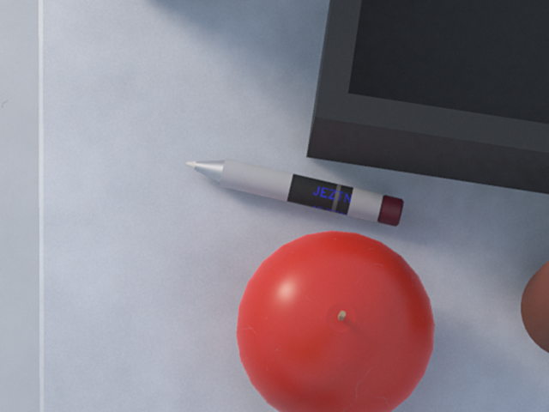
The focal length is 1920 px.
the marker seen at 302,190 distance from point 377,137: 5.4 cm.
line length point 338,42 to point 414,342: 12.5 cm.
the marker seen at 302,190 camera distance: 83.4 cm.
